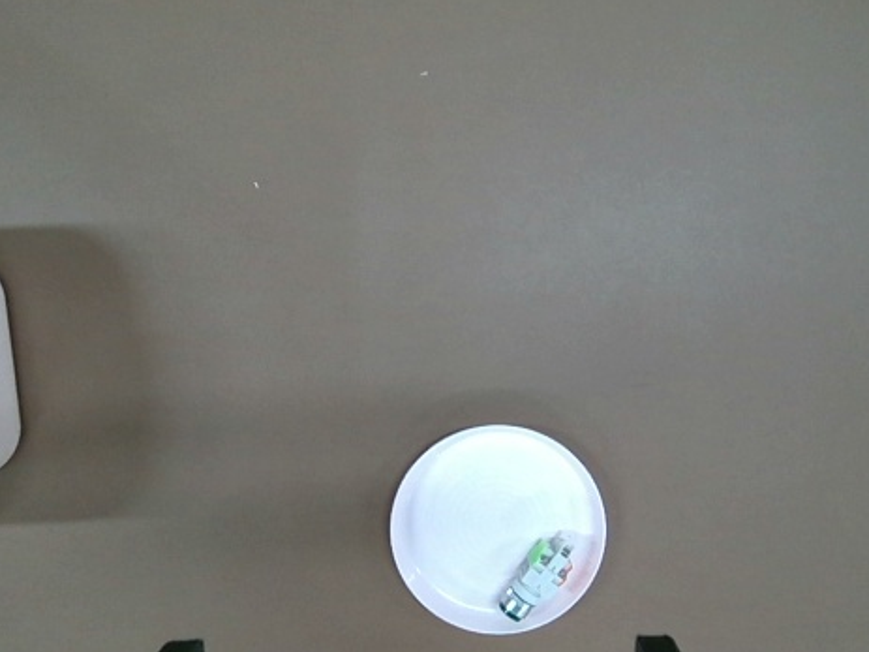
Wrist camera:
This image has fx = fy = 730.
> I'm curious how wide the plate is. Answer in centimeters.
Roughly 18.3 centimeters
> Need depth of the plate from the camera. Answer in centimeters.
Roughly 62.3 centimeters
